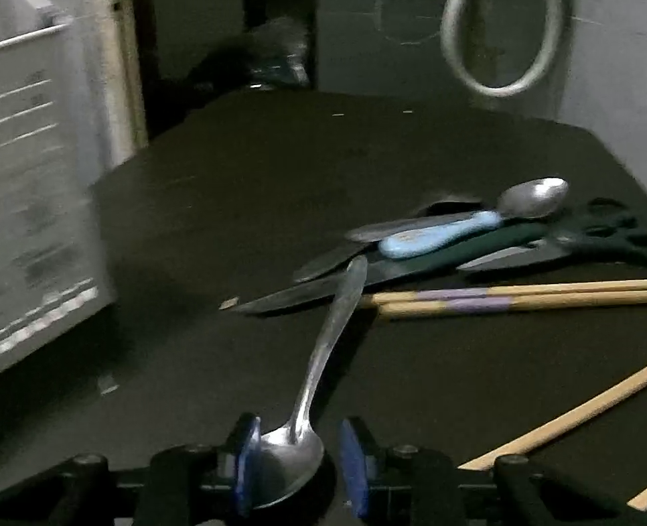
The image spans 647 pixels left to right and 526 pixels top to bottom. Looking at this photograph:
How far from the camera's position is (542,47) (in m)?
0.698

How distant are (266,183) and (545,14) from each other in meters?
0.586

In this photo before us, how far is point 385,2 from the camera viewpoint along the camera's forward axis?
3.498ft

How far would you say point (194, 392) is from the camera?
0.624 feet

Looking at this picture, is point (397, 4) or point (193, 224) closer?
point (193, 224)

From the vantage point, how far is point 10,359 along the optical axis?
0.185m

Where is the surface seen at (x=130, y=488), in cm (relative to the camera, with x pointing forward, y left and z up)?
(8.4, 3.7, -4.3)

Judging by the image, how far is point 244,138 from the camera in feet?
1.532

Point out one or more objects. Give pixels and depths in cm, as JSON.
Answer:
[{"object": "blue-handled utensil", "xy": [435, 237], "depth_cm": 27.8}, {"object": "dark worktop", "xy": [266, 158], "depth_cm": 41.6}, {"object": "green-handled knife", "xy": [467, 248], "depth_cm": 27.4}, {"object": "steel spoon", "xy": [313, 380], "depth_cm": 18.5}]

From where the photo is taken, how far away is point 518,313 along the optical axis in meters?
0.236

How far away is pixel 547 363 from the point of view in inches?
8.07

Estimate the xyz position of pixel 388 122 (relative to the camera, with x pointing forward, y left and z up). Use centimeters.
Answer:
(51.4, -6.9, 15.0)

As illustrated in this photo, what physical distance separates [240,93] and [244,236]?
1.329 ft

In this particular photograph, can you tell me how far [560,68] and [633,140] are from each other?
318mm

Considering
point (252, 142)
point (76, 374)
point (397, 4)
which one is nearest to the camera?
point (76, 374)

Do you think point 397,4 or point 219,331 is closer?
point 219,331

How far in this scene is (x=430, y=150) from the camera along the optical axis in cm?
43.9

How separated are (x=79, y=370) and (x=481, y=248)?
8.62 inches
